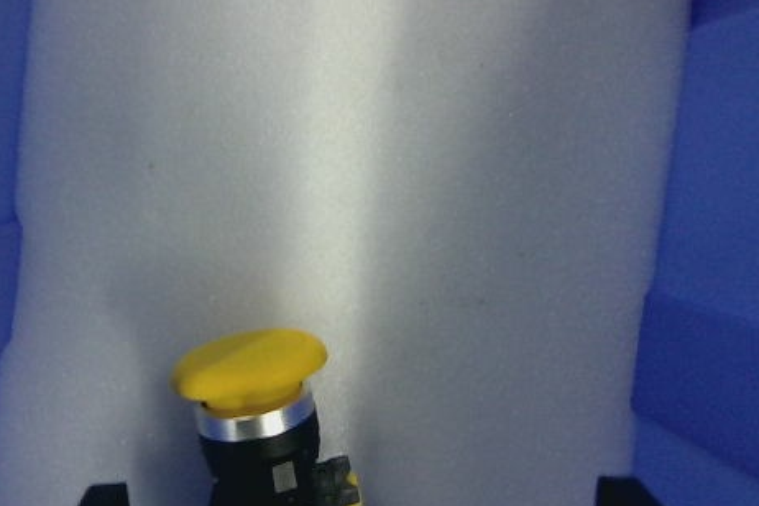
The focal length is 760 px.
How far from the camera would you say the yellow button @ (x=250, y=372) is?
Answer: 17.7cm
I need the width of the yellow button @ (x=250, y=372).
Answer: 3.7cm
